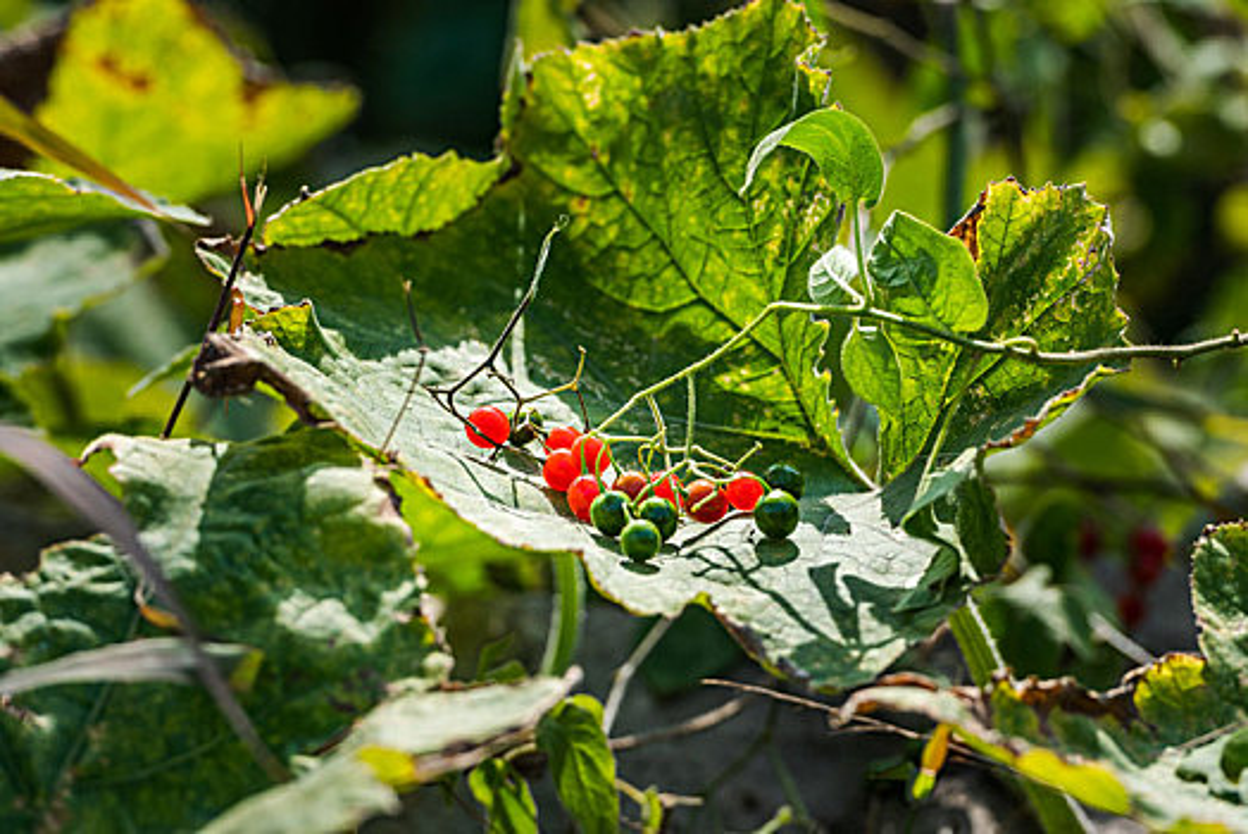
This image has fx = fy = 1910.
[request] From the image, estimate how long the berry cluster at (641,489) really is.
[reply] Roughly 3.1 in.
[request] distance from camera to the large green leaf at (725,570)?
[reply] Roughly 16.3 in.
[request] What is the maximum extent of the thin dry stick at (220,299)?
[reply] Roughly 2.4 in.
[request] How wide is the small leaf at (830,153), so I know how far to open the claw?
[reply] Roughly 0.7 in.
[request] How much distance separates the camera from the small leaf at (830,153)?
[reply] Roughly 16.2 in.
